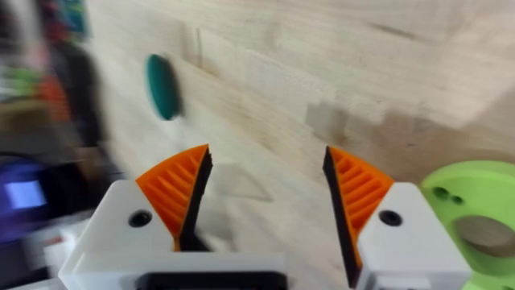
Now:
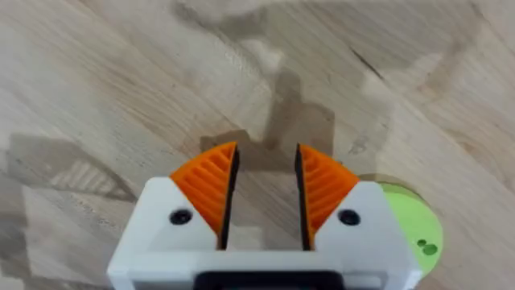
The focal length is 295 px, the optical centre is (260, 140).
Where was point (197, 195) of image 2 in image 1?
on the gripper
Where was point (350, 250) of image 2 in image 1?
moved
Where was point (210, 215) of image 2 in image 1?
on the gripper
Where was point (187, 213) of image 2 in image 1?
on the gripper
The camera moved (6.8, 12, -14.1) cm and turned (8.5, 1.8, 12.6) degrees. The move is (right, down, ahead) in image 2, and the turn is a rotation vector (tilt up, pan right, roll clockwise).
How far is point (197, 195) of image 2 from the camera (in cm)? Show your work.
Same point in image 1: it moves with the camera, so can't triangulate
Depth ≈ 12.7 cm
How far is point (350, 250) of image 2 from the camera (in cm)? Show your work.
Same point in image 1: it moved, so can't triangulate
Depth ≈ 10.4 cm
